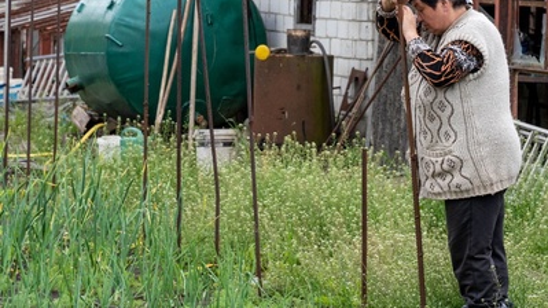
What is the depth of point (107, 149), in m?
13.967
